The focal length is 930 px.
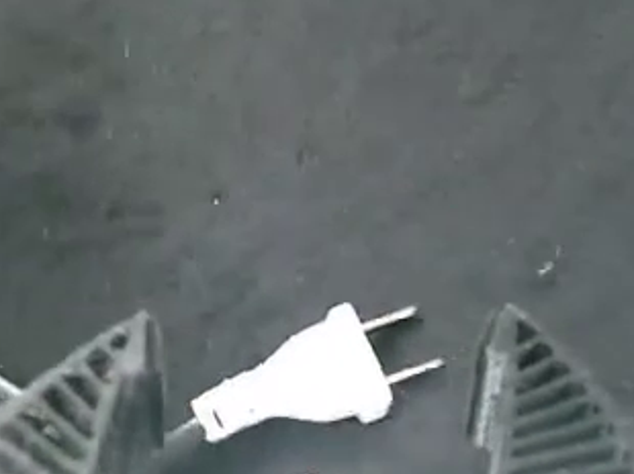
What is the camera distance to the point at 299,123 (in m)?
0.23

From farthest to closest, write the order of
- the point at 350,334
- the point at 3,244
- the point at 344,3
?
the point at 344,3
the point at 3,244
the point at 350,334

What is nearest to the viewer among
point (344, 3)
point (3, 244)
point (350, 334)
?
point (350, 334)

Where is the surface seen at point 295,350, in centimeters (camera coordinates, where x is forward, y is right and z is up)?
(20.3, -0.5, -2.5)

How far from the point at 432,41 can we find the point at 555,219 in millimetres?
56

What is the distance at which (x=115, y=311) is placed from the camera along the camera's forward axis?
21.3 centimetres

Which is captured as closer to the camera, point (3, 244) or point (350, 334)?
point (350, 334)

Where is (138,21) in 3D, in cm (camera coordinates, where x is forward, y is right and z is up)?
(24.7, -4.8, 5.8)

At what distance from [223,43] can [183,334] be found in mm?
80

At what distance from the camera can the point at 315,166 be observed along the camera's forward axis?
0.738 feet

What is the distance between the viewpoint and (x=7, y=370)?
0.687 feet

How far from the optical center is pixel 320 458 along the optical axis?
0.643ft

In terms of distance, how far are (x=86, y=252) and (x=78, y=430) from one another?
120 mm

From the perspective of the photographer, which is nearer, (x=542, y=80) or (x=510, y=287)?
(x=510, y=287)

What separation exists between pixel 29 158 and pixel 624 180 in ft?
0.47

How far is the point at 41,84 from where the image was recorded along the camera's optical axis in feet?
0.79

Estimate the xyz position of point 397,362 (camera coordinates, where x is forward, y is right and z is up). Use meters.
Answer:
(0.203, 0.017, -0.027)

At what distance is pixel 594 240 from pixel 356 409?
65mm

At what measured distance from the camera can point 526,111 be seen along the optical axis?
227mm

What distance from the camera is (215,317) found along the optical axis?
21.1cm

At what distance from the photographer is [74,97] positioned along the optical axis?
0.783ft

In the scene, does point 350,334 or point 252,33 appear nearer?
point 350,334

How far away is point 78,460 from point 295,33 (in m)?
0.16
